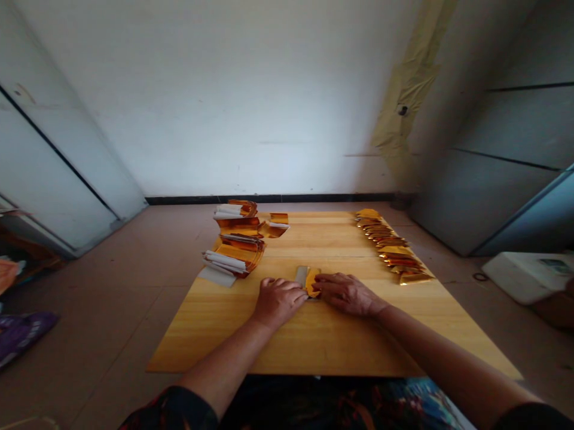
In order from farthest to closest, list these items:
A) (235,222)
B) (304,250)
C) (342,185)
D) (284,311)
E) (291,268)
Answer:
(342,185), (235,222), (304,250), (291,268), (284,311)

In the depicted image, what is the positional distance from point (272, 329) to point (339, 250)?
1.040ft

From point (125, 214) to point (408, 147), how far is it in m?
2.413

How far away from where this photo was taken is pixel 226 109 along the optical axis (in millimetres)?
1286

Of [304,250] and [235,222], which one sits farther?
[235,222]

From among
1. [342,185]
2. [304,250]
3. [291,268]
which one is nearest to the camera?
[291,268]

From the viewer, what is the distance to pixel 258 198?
74.72 inches

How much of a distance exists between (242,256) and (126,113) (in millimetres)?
1564

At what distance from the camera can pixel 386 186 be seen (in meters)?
1.835

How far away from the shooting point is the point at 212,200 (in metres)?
1.839

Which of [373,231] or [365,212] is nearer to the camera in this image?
[373,231]

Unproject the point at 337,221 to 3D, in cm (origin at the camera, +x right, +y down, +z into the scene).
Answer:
(18.7, 3.1, 70.6)

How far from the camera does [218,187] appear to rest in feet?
5.649

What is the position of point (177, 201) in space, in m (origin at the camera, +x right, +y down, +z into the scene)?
(-1.114, -0.183, 1.892)

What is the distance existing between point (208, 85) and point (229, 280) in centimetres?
157.3

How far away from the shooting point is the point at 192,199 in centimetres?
185.8

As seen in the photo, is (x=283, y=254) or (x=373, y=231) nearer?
(x=283, y=254)

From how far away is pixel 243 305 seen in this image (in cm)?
42.1

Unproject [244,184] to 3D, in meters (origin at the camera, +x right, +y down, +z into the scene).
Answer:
(-0.385, -0.362, 1.684)

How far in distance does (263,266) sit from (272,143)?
4.372 feet

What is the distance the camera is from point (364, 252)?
554mm

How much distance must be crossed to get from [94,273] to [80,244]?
16.30 inches

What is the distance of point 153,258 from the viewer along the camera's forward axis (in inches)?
46.66
